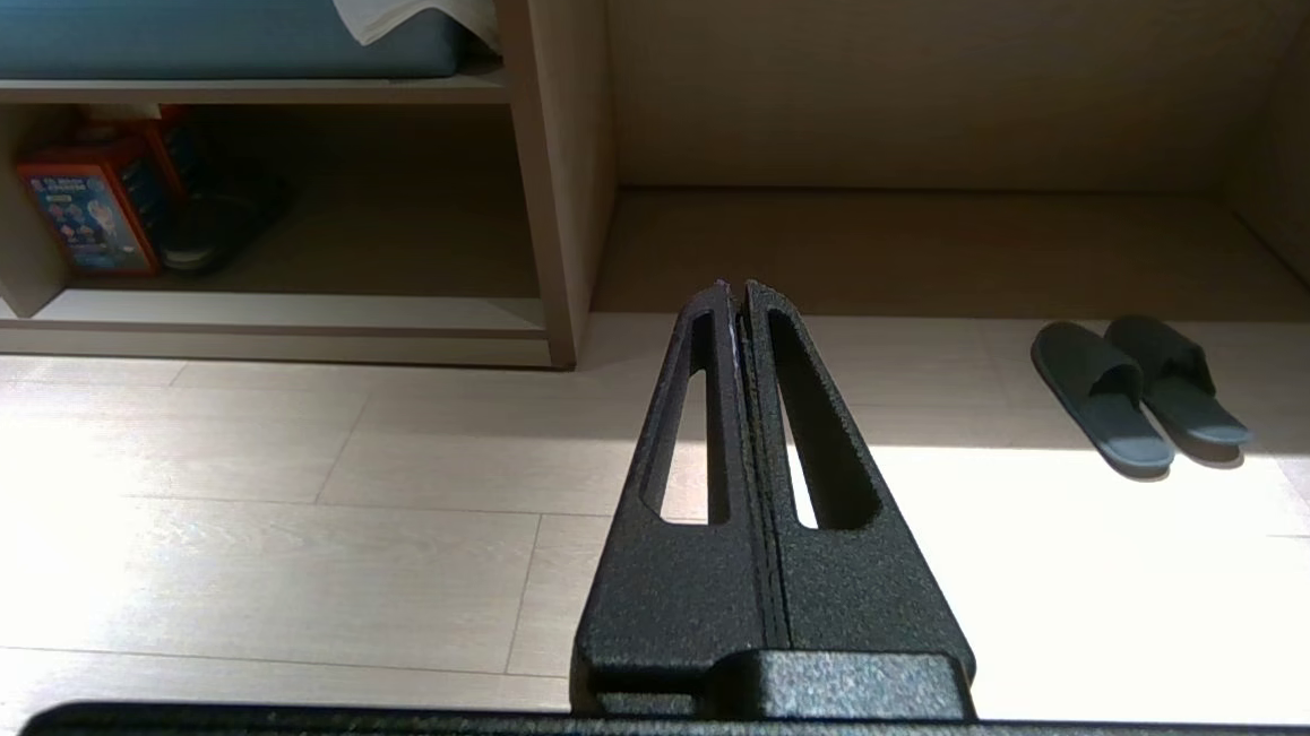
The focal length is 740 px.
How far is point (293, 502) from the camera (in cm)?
91.7
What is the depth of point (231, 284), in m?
1.138
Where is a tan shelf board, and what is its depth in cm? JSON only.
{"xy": [474, 87], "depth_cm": 82.4}
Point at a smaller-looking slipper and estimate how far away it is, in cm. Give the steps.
Location: (1088, 370)
Endpoints: (1076, 421), (1141, 372)
Size in the image = √((1141 - 1076)² + (421 - 372)²) = 81 px
Physical size ≈ 10.8 cm
Distance from the camera = focal length · physical size / size in the image = 740 · 10.8 / 81 = 98.7 cm
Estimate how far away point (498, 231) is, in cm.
122.5
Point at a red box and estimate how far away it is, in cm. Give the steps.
Location: (93, 183)
Endpoints: (87, 145), (104, 274)
Size in the image = √((104 - 87)² + (274 - 145)²) = 130 px
Physical size ≈ 20.0 cm
Distance from the camera = focal length · physical size / size in the image = 740 · 20.0 / 130 = 113.8 cm
